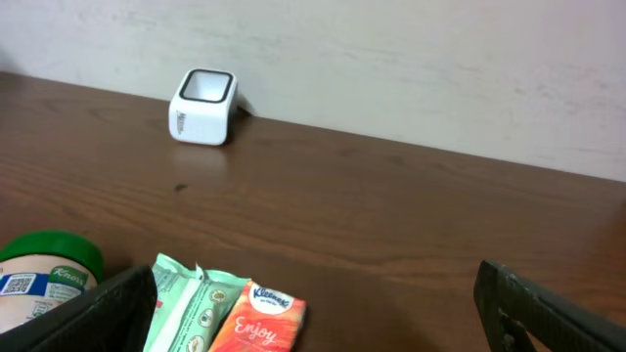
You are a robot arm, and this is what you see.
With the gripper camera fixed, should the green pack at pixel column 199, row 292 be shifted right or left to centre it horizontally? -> Right
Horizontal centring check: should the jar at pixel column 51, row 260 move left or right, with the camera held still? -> Right
